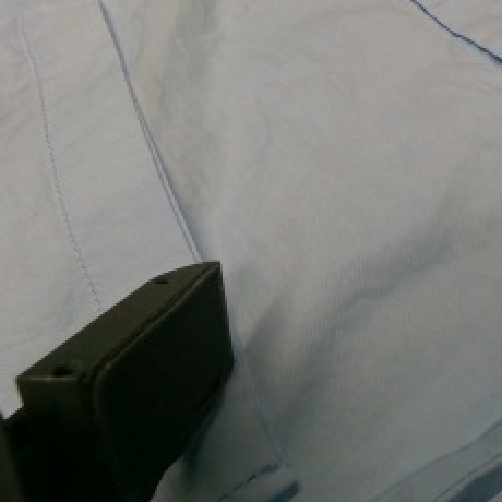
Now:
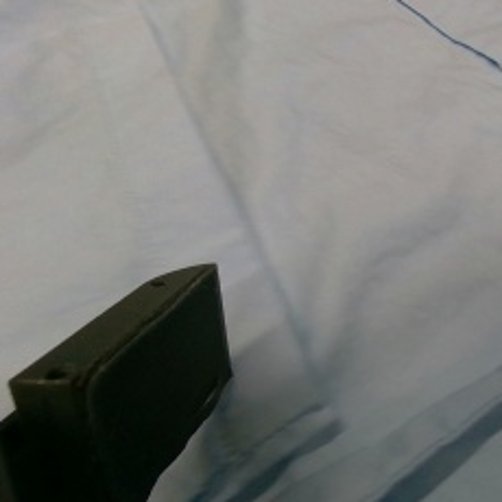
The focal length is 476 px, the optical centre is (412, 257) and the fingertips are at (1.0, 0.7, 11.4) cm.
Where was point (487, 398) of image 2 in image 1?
[461, 474]
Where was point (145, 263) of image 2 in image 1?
[80, 298]
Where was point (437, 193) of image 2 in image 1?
[423, 219]
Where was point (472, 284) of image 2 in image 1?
[458, 333]
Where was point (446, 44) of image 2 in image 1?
[445, 38]
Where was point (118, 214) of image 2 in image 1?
[54, 240]
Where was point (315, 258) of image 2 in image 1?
[274, 300]
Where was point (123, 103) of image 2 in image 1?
[66, 108]
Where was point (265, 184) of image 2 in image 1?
[224, 207]
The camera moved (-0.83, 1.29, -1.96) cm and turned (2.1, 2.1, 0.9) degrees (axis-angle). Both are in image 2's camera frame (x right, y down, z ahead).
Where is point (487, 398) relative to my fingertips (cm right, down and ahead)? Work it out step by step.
In image 1: (461, 474)
Lens distortion: small
With the camera's turn undone = (461, 474) rotated by (-2.1, -2.1, -0.9) degrees = (448, 494)
Shift in y = 494 - 398 = 96 px
Pixels from centre = 494 - 257 = 237 px
Depth = (focal length * move down - pixels from centre * move ahead) / shift = (476 * 1.29 - 237 * (-1.96)) / 96 = (614.04 - (-464.52)) / 96 = 1078.56 / 96 = 11.2 cm
Right of the camera = (x - centre x) * depth / focal length = (487 - 412) * 11.2 / 476 = 1.8 cm
Down from the camera = (y - centre y) * depth / focal length = (398 - 257) * 11.2 / 476 = 3.3 cm
Offset = (right, down, depth) - fingertips = (1.8, 3.3, 11.2) - (1.0, 0.7, 11.4) = (0.8, 2.6, -0.2) cm
Between the fingers? no
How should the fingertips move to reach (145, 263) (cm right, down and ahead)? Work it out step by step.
In image 1: (80, 298)
Lens distortion: small
With the camera's turn undone = (80, 298) rotated by (-2.1, -2.1, -0.9) degrees = (53, 323)
Shift in x = 53 - 145 = -92 px
Pixels from centre = 53 - 412 = -359 px
Depth = (focal length * move right - pixels from centre * move ahead) / shift = (476 * (-0.83) - (-359) * (-1.96)) / (-92) = (-395.08 - 703.64) / (-92) = -1098.72 / (-92) = 11.9 cm
Right of the camera = (x - centre x) * depth / focal length = (145 - 412) * 11.9 / 476 = -6.7 cm
Down from the camera = (y - centre y) * depth / focal length = (263 - 257) * 11.9 / 476 = 0.2 cm
Offset = (right, down, depth) - fingertips = (-6.7, 0.2, 11.9) - (1.0, 0.7, 11.4) = (-7.7, -0.5, 0.5) cm
Between the fingers? no
